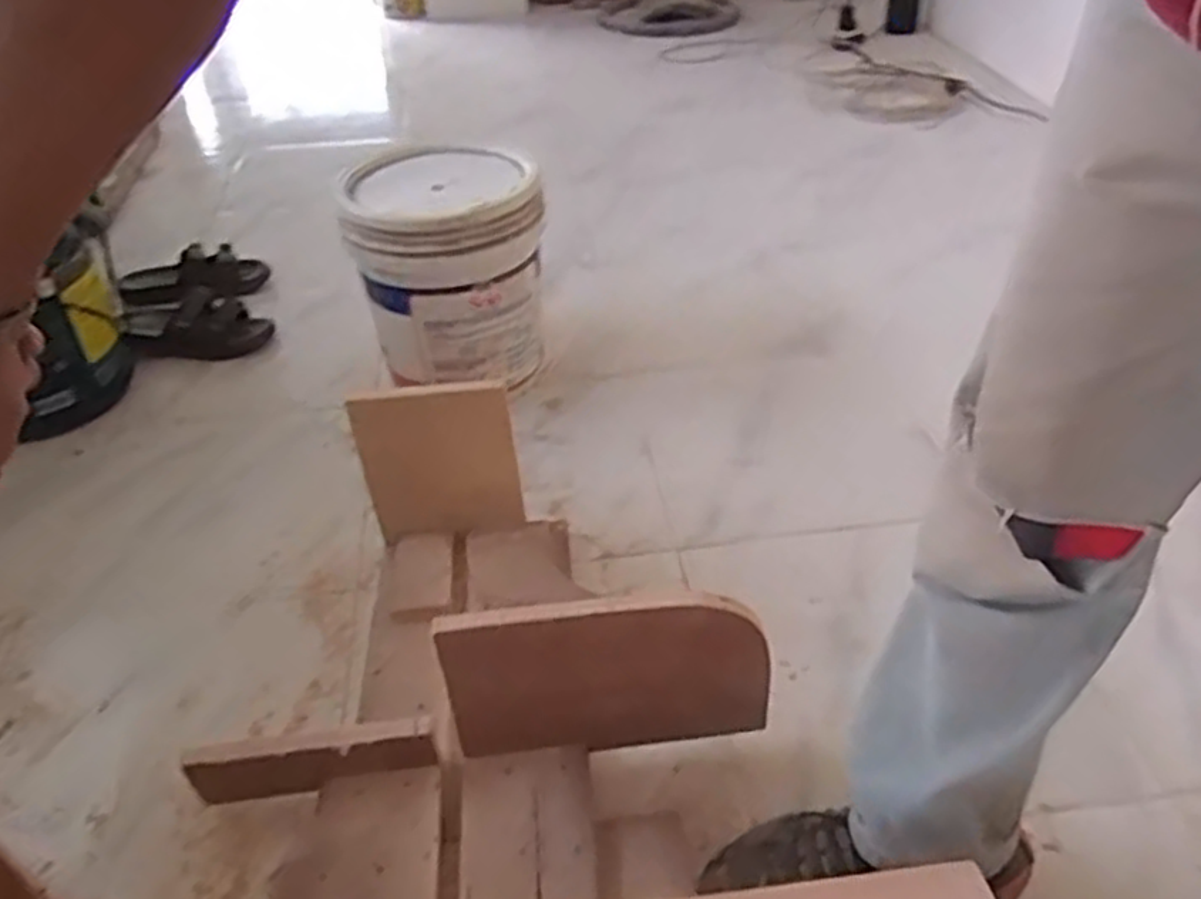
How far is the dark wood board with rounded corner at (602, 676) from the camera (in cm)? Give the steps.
Edges: (445, 687), (771, 655)
Physical size ≈ 31.7 cm
Size in the image = √((771 − 445)² + (687 − 655)²) = 328 px
Focal length ≈ 910 px
Distance from the camera = focal length × physical size / size in the image = 910 × 31.7 / 328 = 87.9 cm
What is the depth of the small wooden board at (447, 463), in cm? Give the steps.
Edges: (363, 472), (515, 449)
Physical size ≈ 18.9 cm
Size in the image = √((515 − 363)² + (472 − 449)²) = 154 px
Distance from the camera = focal length × physical size / size in the image = 910 × 18.9 / 154 = 111.7 cm
